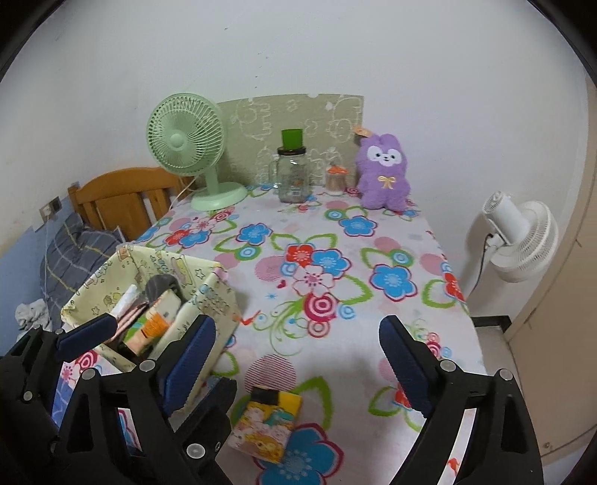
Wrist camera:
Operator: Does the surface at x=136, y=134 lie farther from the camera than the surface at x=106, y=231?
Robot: No.
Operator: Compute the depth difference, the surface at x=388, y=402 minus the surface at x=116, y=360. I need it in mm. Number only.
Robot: 57
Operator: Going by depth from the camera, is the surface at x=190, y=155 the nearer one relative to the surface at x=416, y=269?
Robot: No.
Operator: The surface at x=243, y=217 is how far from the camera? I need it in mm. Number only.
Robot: 532
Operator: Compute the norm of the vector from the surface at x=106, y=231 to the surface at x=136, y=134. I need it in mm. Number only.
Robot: 501
